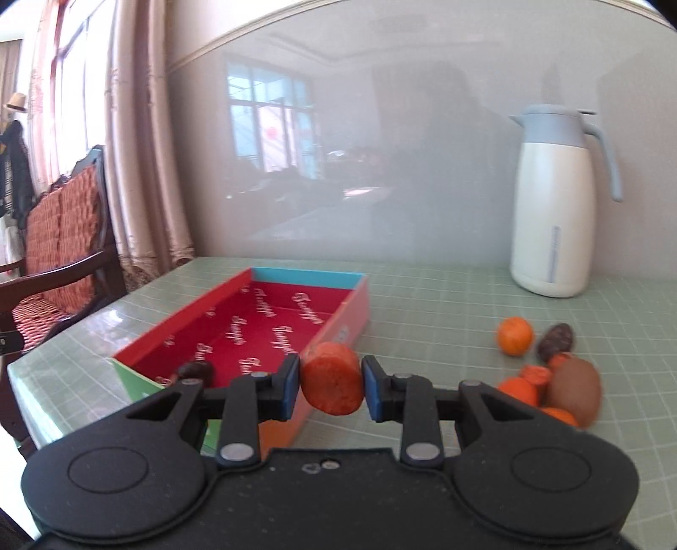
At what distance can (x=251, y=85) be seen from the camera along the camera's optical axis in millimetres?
567

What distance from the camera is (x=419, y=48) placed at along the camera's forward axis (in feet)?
1.355

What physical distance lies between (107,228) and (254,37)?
2.143 ft

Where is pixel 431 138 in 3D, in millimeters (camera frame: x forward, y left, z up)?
(476, -171, 254)

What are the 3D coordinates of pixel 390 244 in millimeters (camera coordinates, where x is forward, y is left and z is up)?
(582, -110, 81)

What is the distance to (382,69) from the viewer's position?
1.499ft

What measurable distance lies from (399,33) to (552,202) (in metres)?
0.390

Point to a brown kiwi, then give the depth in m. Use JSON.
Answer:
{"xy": [573, 391], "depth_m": 0.167}

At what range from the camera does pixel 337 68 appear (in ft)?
1.601

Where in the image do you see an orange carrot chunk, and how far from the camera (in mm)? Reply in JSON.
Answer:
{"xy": [331, 378], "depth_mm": 111}

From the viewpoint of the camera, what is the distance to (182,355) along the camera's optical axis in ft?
1.037

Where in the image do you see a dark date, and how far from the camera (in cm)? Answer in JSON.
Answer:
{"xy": [554, 338], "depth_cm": 24.3}

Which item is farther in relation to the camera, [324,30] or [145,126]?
[145,126]

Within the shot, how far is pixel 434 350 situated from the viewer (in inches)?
12.19

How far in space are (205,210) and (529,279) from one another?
726 millimetres

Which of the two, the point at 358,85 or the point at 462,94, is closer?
the point at 462,94

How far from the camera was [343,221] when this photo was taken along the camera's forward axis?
0.605 metres

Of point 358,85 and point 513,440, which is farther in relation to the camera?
point 358,85

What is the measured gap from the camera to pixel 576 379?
0.172 m

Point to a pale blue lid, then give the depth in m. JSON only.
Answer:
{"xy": [554, 130], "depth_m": 0.294}

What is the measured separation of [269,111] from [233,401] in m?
0.649

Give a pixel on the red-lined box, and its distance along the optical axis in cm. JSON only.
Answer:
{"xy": [271, 321], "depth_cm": 39.6}
